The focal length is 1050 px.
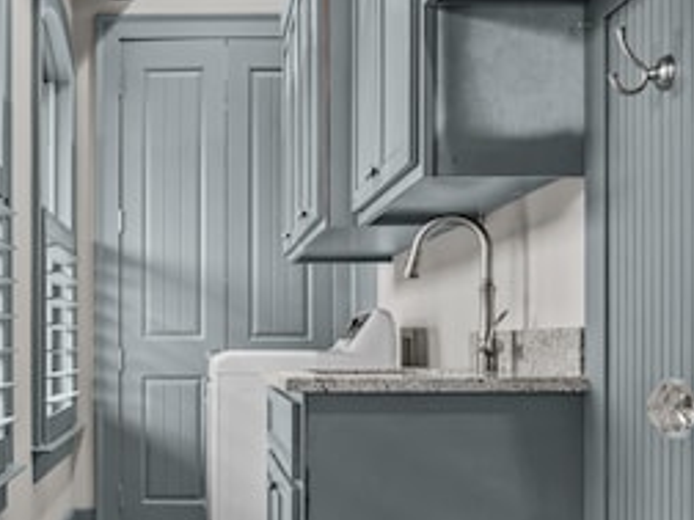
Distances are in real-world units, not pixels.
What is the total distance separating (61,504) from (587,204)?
291cm

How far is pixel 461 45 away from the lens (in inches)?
87.6

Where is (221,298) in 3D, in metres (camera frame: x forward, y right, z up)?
(4.96, -0.60, -0.18)

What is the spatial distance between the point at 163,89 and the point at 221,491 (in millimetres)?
2103

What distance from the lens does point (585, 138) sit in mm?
2188

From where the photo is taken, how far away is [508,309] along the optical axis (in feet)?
8.95

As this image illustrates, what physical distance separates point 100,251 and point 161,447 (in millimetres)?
973

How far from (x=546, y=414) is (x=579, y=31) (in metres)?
0.75

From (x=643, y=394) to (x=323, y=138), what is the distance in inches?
67.2

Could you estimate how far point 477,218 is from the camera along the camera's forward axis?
2941 mm

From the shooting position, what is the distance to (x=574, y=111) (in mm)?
2200

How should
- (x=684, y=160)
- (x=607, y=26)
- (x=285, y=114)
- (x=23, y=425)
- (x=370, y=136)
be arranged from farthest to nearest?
(x=285, y=114) → (x=23, y=425) → (x=370, y=136) → (x=607, y=26) → (x=684, y=160)

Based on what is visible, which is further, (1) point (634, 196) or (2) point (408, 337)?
(2) point (408, 337)

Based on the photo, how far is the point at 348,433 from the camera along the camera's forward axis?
216cm

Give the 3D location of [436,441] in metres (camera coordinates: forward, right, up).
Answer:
(2.16, 0.17, -0.36)

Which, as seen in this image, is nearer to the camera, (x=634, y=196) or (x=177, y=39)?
(x=634, y=196)

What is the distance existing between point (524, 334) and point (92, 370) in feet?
9.38

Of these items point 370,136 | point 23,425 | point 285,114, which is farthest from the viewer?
point 285,114

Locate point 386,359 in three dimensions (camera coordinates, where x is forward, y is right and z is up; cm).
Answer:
(357, 12, -33)

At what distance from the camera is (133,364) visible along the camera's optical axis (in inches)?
193

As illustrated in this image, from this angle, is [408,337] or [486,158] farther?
[408,337]

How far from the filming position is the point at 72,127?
15.5 feet

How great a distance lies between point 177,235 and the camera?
4.96 m
